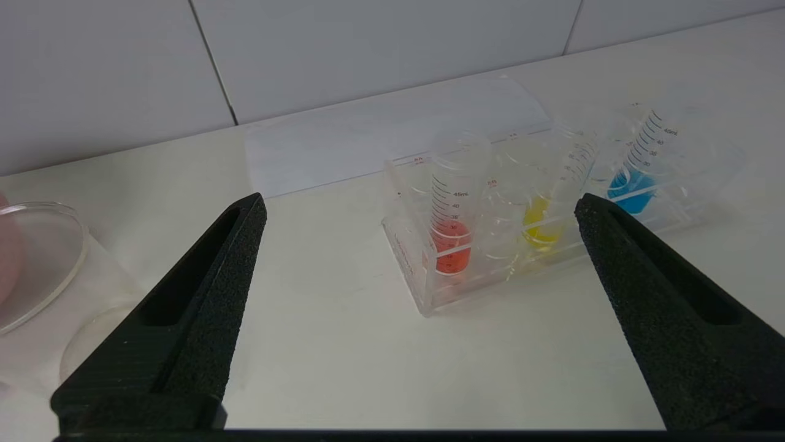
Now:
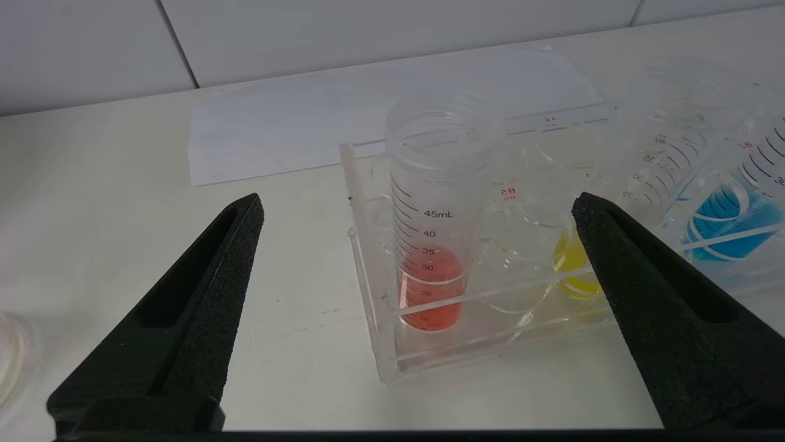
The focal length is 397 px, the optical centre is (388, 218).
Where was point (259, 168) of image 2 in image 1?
[305, 182]
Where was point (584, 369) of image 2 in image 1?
[549, 293]
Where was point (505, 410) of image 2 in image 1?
[502, 322]
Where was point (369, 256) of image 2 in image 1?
[399, 236]
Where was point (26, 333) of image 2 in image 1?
hidden
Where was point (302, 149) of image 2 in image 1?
[334, 166]
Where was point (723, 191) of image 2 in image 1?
[620, 172]
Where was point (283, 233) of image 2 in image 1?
[334, 227]
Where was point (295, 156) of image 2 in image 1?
[330, 172]
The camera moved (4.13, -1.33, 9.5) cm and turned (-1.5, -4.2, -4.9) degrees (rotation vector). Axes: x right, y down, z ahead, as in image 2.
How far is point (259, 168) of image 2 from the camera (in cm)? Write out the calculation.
Same point in image 1: (305, 182)
Lens distortion: small
Corrected for the turn = (305, 182) rotated by (1.5, 4.2, 4.9) degrees = (339, 166)
Disparity in x = 339 - 259 = 80 px
Pixels from centre = 339 - 388 = -49 px
Depth = (focal length * move right - pixels from centre * move ahead) / disparity = (397 * 4.13 - (-49) * 9.5) / 80 = (1639.61 - (-465.5)) / 80 = 2105.11 / 80 = 26.3 cm
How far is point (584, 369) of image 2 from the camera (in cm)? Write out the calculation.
Same point in image 1: (549, 293)
Lens distortion: small
Corrected for the turn = (549, 293) rotated by (1.5, 4.2, 4.9) degrees = (576, 300)
Disparity in y = 300 - 369 = -69 px
Pixels from centre = 300 - 218 = 82 px
Depth = (focal length * move down - pixels from centre * move ahead) / disparity = (397 * (-1.33) - 82 * 9.5) / (-69) = (-528.01 - 779) / (-69) = -1307.01 / (-69) = 18.9 cm
